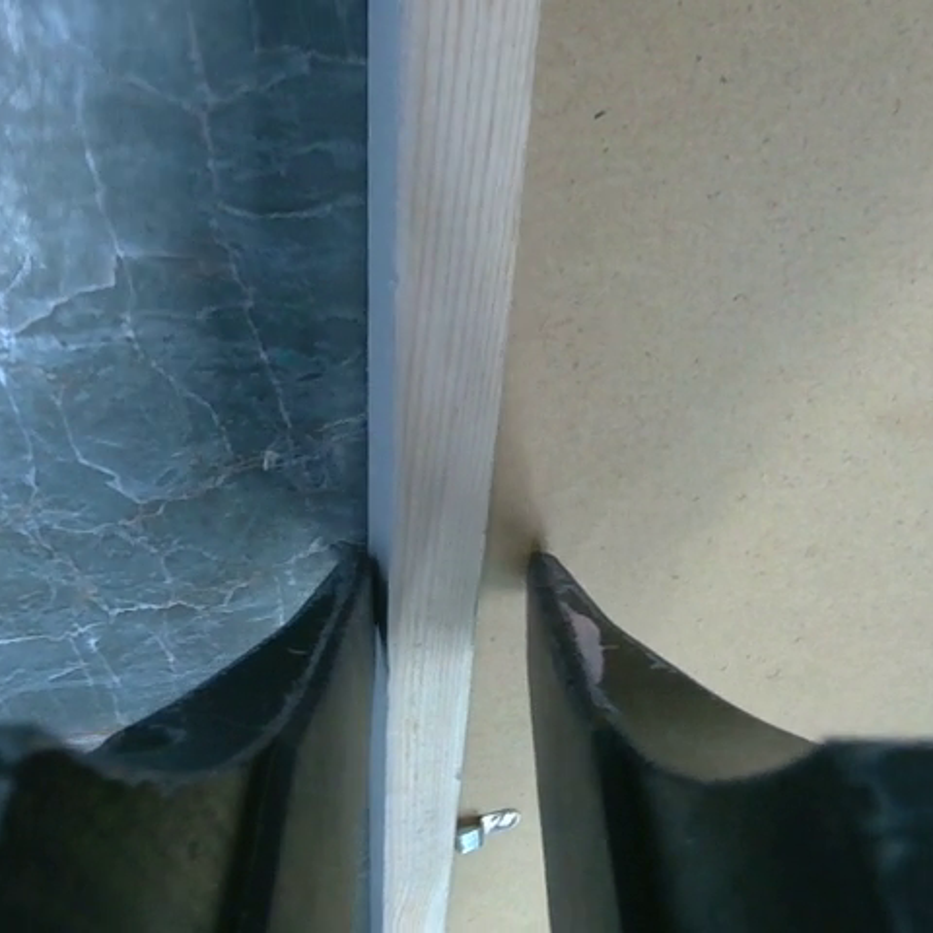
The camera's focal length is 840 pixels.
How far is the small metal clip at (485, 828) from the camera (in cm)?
20.4
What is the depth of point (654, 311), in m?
0.130
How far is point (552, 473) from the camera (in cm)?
14.5
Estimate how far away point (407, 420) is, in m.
0.129
